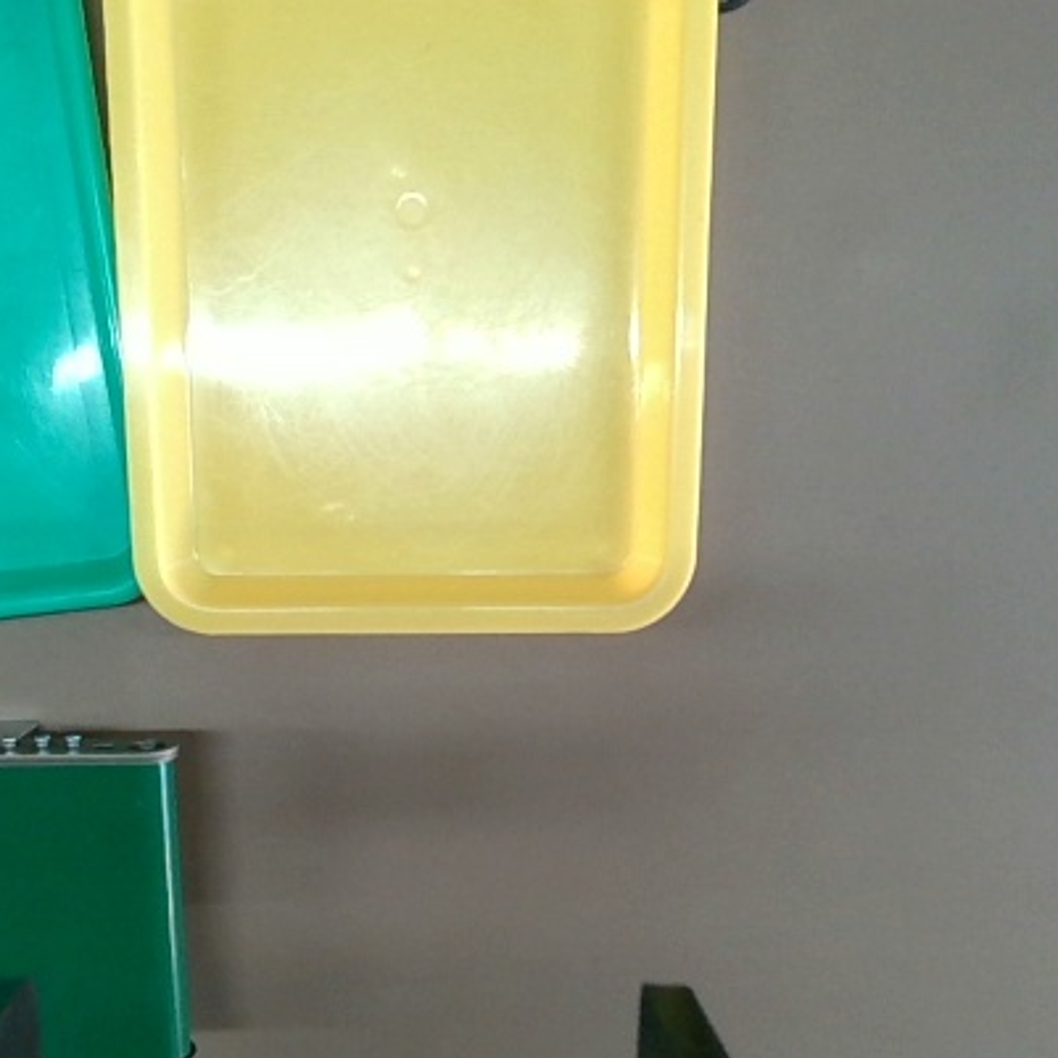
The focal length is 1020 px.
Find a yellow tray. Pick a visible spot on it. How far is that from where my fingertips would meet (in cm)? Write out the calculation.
Where the fingertips would meet: pixel (351, 1009), depth: about 16.4 cm
Yellow tray: pixel (412, 320), depth: about 48.5 cm
Forward = object depth - fingertip depth = 48.5 - 16.4 = 32.1 cm
Right of the fingertips: about 0.8 cm
Down from the fingertips: about -21.0 cm
Straight-line distance = sqrt(forward^2 + right^2 + down^2) = sqrt(32.1^2 + 0.8^2 + (-21.0)^2) = 38.4 cm
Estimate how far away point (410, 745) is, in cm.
52.4
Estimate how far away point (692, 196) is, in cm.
45.0
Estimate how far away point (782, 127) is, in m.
0.470
